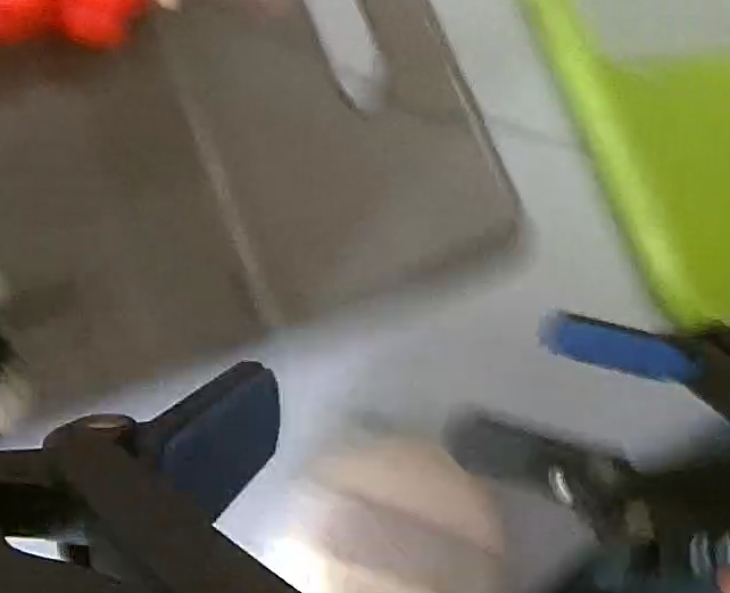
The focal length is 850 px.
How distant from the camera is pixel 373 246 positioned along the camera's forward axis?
1.544ft

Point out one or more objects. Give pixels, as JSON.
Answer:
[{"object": "clear grey storage bin", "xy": [340, 214]}]

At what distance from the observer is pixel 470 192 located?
515 millimetres

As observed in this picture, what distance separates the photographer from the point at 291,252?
0.445 metres

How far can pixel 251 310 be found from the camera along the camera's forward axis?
0.423 meters

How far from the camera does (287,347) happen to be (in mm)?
425

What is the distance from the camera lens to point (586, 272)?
0.540 metres

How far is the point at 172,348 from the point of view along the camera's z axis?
39.6cm
